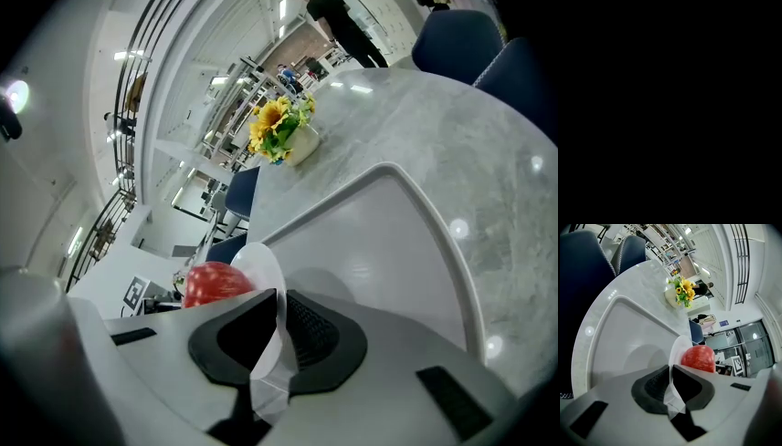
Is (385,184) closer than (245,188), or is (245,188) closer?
(385,184)

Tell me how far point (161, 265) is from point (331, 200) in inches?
110.43

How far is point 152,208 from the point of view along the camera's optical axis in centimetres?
346.8

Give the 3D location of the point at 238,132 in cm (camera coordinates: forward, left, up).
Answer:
(210.5, 70.5, 159.4)

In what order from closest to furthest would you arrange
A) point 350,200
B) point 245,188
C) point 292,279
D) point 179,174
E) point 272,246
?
point 350,200 < point 292,279 < point 272,246 < point 245,188 < point 179,174

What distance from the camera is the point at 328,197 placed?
20.0 centimetres

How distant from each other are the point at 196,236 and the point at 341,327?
516.5cm

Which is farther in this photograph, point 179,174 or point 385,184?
point 179,174

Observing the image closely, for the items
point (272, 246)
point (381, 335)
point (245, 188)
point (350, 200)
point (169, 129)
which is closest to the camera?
point (381, 335)

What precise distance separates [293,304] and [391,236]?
0.412 feet

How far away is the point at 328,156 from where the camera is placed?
28.5cm

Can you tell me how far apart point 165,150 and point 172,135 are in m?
0.90

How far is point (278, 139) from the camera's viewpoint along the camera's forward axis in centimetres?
28.7

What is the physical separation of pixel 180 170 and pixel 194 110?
3.26 meters

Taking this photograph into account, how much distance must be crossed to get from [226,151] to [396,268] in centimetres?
346.1

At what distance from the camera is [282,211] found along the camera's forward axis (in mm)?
342

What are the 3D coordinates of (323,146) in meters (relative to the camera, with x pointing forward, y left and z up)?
(0.314, -0.113, 0.195)

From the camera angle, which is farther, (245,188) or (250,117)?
(250,117)

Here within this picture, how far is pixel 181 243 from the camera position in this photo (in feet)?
12.82

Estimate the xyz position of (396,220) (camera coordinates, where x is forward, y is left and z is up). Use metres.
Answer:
(0.125, -0.129, 0.002)

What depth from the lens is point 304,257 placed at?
21.7 cm

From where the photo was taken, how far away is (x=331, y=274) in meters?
0.17

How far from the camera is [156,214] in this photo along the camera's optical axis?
367.4cm
